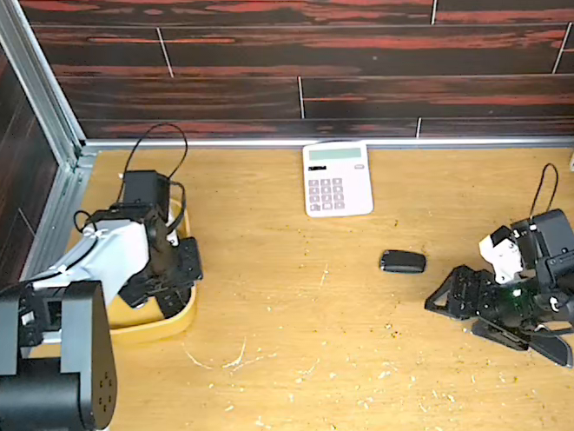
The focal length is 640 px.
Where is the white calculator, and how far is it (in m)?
(336, 175), 1.161 m
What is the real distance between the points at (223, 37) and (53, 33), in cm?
28.6
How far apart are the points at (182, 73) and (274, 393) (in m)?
0.579
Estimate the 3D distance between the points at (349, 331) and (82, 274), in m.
0.503
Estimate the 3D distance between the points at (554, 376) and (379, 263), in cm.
32.0
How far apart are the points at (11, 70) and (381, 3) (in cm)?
63.4
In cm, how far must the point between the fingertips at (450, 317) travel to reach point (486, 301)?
10.6
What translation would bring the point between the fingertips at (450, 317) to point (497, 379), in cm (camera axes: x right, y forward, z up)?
7.6, 4.2, -9.7
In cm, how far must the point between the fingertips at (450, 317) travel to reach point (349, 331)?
17.7
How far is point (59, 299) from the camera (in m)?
0.551
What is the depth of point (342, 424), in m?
0.892
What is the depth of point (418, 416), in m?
0.900
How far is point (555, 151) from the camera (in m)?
1.215
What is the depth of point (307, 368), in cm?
94.5
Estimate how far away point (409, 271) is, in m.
1.053
